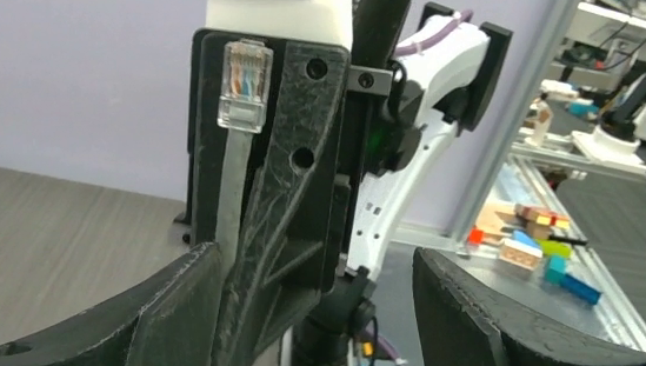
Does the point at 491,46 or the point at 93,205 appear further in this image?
the point at 93,205

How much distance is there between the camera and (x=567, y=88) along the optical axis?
125.5 centimetres

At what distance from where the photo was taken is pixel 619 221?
3042 millimetres

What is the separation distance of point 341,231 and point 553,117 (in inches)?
51.79

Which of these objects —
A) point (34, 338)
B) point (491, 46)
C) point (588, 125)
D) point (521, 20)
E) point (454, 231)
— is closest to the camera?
point (34, 338)

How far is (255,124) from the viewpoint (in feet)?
0.578

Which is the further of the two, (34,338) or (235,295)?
(235,295)

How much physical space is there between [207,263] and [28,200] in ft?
2.362

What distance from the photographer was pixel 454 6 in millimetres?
708

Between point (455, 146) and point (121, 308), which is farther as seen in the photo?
point (455, 146)

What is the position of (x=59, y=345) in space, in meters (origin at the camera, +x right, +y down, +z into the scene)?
(-0.038, 0.023, 0.072)

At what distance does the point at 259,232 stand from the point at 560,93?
1.286 m

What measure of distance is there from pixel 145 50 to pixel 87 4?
92mm

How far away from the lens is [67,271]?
63.8 cm

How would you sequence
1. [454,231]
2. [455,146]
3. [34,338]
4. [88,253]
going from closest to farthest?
[34,338], [88,253], [455,146], [454,231]

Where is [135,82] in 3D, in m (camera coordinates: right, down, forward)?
(-0.275, -0.147, 0.749)

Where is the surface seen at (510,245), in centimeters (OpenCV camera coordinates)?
(32.6, 10.9, 88.1)

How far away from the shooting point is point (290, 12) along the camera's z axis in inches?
7.37

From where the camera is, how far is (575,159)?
1315 millimetres

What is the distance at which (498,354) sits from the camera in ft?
0.245

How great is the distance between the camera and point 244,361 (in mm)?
158

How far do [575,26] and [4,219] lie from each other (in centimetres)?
96.3

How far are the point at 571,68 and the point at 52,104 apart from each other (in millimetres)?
854
